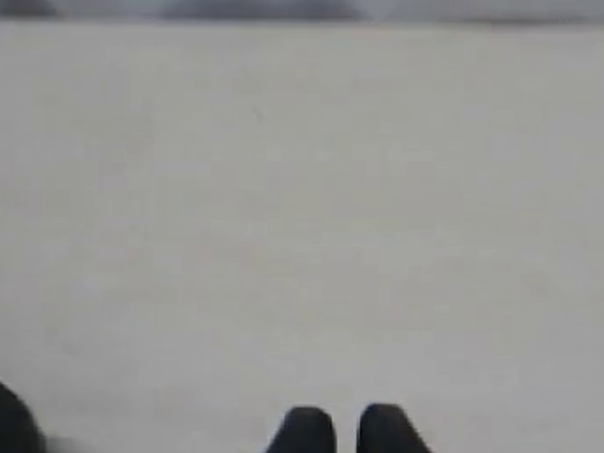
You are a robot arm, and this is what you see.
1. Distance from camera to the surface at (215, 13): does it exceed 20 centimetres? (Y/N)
Y
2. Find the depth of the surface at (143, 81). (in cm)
50.3 centimetres
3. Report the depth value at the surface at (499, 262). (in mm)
386 millimetres
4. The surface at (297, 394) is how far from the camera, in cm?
35.8 centimetres
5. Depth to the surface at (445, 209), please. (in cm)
41.0 centimetres
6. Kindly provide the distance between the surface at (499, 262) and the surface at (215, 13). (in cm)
23.9 centimetres
